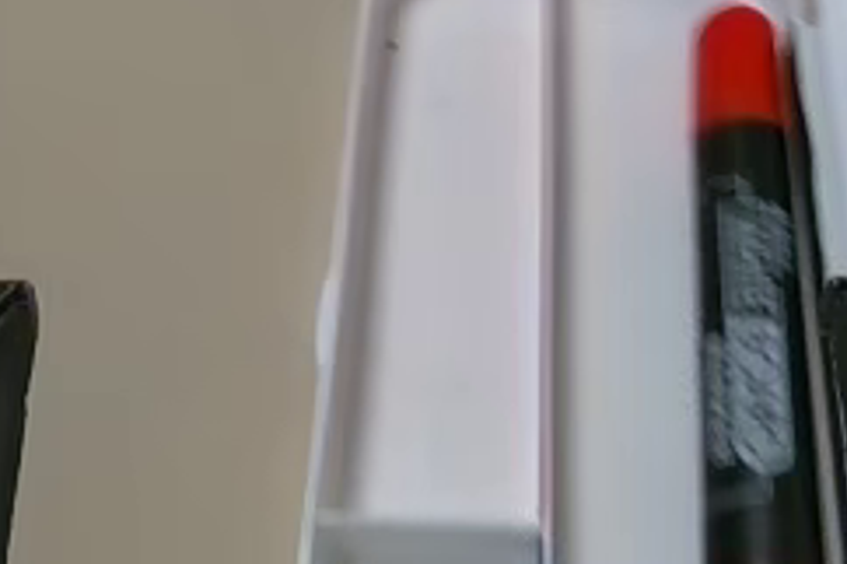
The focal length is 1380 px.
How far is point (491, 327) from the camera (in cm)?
24.1
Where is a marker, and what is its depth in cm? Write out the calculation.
Location: (757, 541)
Endpoints: (703, 333), (804, 331)
Span in the image = sqrt((804 - 703)^2 + (333 - 331)^2) = 101 px
True span ≈ 1.6 cm
Depth = focal length * true span / span in the image = 1380 * 1.6 / 101 = 21.9 cm
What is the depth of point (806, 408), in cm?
21.8
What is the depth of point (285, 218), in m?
0.26
